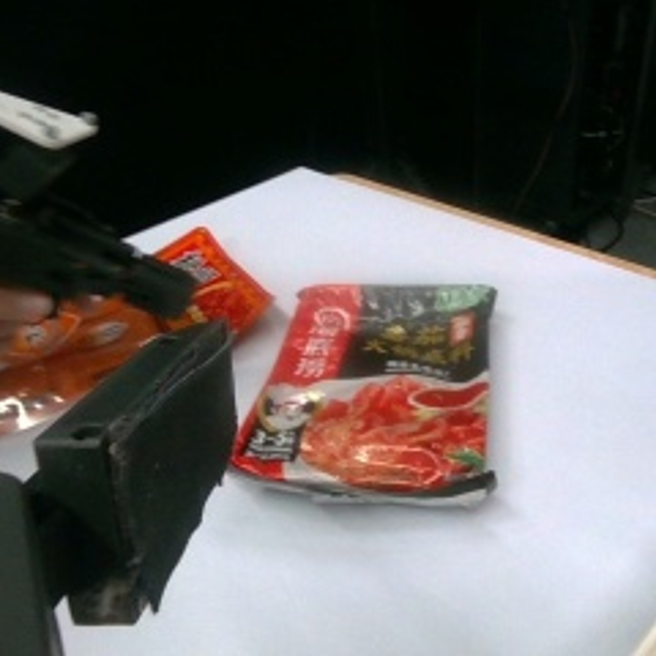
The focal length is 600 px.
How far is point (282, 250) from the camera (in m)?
0.58
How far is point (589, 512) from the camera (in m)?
0.31
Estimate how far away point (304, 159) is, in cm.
162.3
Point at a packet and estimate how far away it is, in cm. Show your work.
Pixel: (367, 422)
Edges: (261, 394), (487, 394)
Span in pixels = 487 − 261 = 226 px
True span ≈ 13.8 cm
Depth = focal length × true span / span in pixels = 600 × 13.8 / 226 = 36.6 cm
